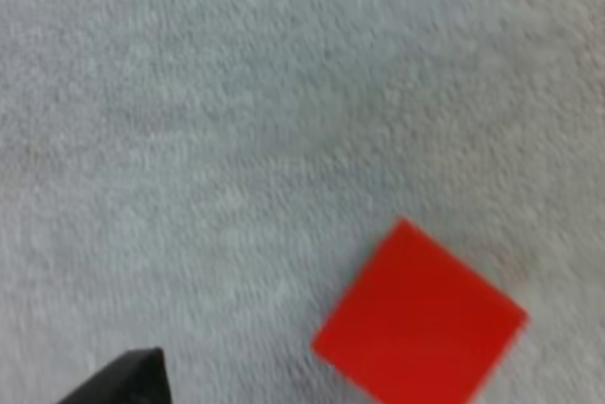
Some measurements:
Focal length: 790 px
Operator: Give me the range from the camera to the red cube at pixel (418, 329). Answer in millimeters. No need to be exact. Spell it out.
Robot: one hundred ninety-four millimetres
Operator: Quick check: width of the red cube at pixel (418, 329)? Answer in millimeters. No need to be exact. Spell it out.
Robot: forty millimetres
